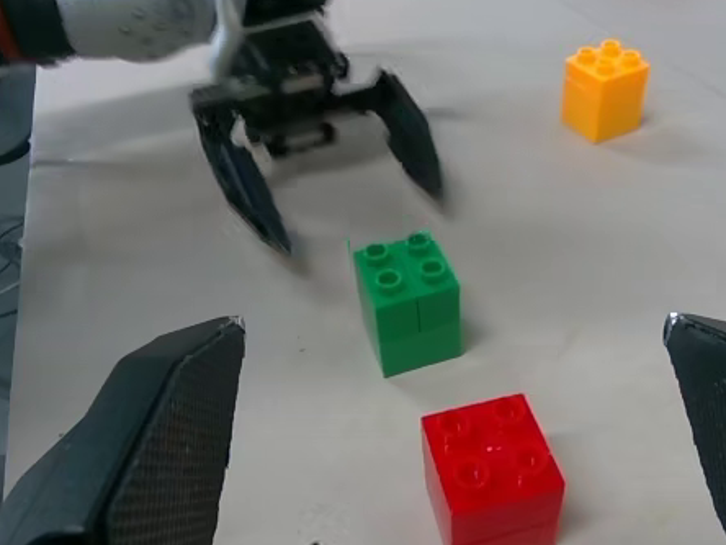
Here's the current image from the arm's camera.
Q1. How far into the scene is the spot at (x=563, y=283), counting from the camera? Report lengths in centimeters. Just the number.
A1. 25.8

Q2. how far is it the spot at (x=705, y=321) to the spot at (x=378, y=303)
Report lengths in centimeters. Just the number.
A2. 13.0

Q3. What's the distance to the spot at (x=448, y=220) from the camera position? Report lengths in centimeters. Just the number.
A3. 29.6

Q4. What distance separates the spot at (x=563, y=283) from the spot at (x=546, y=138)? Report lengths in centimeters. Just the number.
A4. 11.3

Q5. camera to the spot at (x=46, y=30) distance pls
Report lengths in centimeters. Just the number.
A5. 30.3

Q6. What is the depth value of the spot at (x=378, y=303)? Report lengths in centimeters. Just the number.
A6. 21.2

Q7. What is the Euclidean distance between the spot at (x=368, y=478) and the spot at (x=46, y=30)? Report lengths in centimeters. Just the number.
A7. 25.1

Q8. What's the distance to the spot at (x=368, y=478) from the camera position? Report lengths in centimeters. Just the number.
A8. 20.4

